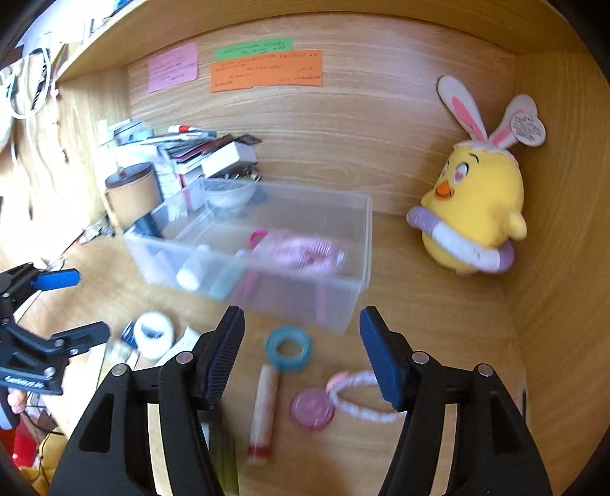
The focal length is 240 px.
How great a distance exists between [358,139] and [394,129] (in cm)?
6.1

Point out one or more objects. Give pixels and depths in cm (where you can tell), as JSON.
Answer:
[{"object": "yellow chick plush", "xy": [477, 213], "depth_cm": 20.3}, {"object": "white stick", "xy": [263, 412], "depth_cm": 14.4}, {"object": "pink-white hair tie", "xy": [358, 393]}, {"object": "clear plastic bin", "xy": [343, 301]}, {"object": "teal tape ring", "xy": [289, 349]}, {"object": "pink round case", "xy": [313, 410], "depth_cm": 14.6}]

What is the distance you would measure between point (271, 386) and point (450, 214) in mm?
253

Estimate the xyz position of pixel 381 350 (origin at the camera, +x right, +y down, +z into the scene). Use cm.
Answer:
(3.1, 3.7, 8.1)

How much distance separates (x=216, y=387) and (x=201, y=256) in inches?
5.83

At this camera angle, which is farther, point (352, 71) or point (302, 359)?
point (352, 71)

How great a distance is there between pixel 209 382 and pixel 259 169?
0.41m

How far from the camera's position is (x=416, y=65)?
23.3 centimetres

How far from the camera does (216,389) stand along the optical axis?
0.07 metres

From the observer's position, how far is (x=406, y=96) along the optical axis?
27.2cm

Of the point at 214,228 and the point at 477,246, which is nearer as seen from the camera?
the point at 477,246

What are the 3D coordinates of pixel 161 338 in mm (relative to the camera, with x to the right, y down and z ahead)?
(-125, 76, 174)

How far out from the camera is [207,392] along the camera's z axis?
0.06 m

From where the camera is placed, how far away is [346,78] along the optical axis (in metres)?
0.28

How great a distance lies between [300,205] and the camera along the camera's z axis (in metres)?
0.32

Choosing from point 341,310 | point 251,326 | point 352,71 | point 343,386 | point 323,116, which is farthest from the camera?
point 323,116

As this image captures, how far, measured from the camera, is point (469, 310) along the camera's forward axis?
0.746 ft

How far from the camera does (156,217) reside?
0.830 feet
